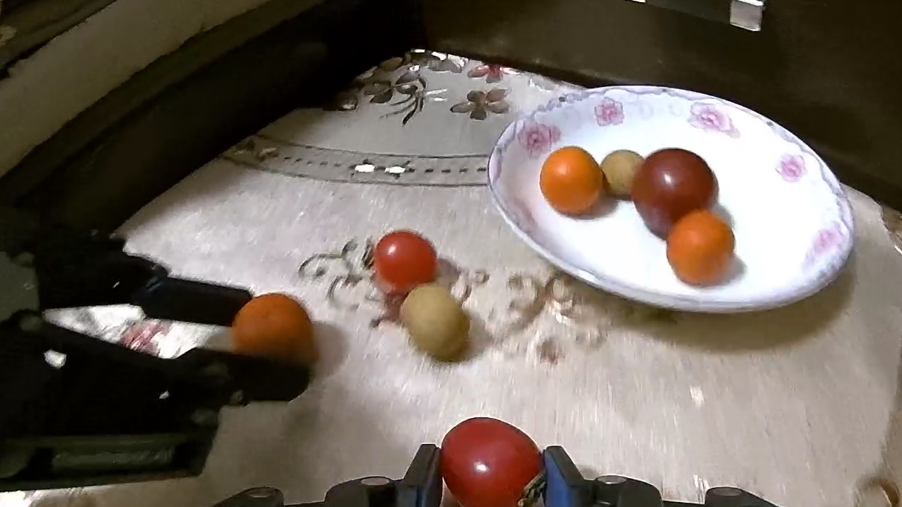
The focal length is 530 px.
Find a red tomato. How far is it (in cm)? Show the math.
Position in the image: (490, 468)
Endpoints: (441, 449), (528, 486)
Span in the image = sqrt((528 - 441)^2 + (486 - 449)^2) = 95 px
True span: about 2.5 cm
Depth = focal length * true span / span in the image = 530 * 2.5 / 95 = 13.9 cm
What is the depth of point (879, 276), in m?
0.22
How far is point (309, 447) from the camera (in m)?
0.19
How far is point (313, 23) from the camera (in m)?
0.36
